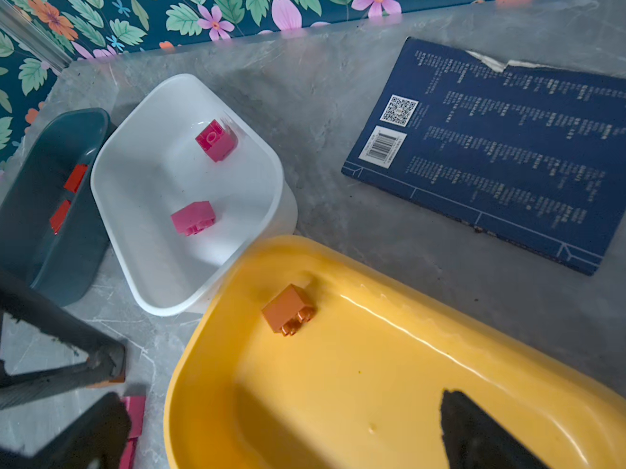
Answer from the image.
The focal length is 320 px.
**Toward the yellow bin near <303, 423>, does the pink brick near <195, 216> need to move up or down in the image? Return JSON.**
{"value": "down"}

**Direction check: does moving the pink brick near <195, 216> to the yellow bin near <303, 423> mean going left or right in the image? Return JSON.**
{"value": "right"}

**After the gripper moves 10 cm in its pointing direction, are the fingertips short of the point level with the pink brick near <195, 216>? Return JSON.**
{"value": true}

